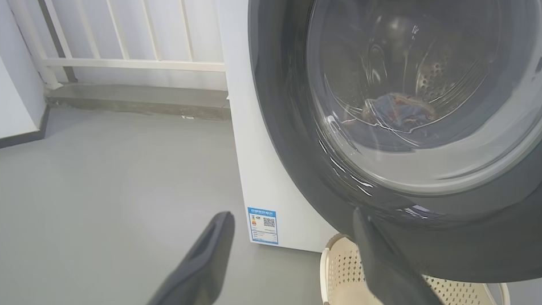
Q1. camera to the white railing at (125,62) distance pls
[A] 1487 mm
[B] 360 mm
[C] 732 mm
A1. [A]

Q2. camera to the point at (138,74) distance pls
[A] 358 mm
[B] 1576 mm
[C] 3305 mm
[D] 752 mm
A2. [B]

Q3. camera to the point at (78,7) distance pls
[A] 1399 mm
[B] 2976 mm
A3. [A]

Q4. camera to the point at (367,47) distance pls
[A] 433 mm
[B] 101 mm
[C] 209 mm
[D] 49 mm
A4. [A]

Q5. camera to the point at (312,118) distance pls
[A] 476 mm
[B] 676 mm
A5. [A]

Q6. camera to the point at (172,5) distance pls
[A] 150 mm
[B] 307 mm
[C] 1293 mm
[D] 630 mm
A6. [C]

